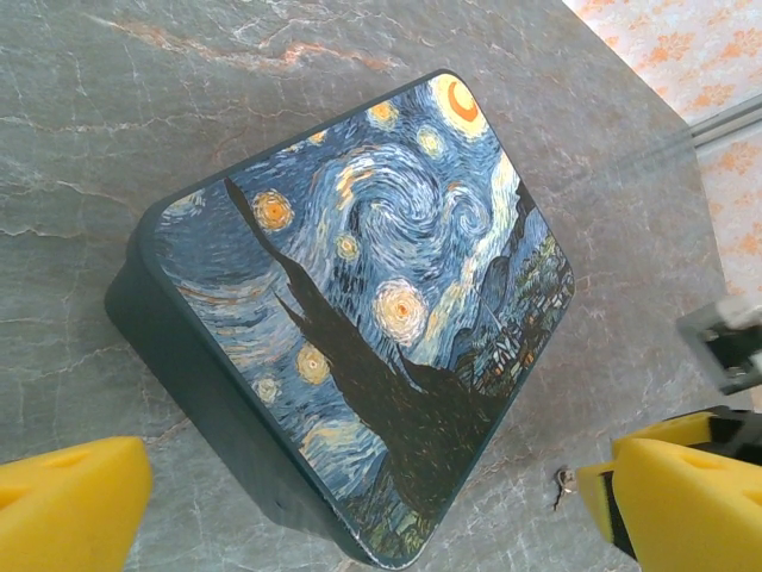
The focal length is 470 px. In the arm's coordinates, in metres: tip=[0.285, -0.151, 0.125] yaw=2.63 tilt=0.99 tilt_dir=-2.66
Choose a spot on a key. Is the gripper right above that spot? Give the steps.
Key: at (564, 487)
Spot straight below the gripper: (277, 457)
Gap right in the picture ≈ 0.247 m
Gap up in the picture ≈ -0.025 m
Picture right, in the arm's axes = (cos(yaw), sin(yaw)) = (cos(2.63), sin(2.63)) = (-0.872, 0.490)
Picture up, in the arm's axes = (-sin(yaw), cos(yaw)) = (-0.490, -0.872)
Move = gap right × picture right + gap up × picture up = 0.247 × (-0.872, 0.490) + (-0.025) × (-0.490, -0.872) = (-0.203, 0.143) m
New position = tip + move = (0.285, -0.151) + (-0.203, 0.143) = (0.082, -0.008) m
Distance to move = √((-0.203)² + 0.143²) = 0.248 m
Lined up (within 0.02 m)? 0.248 ≥ 0.02, so no
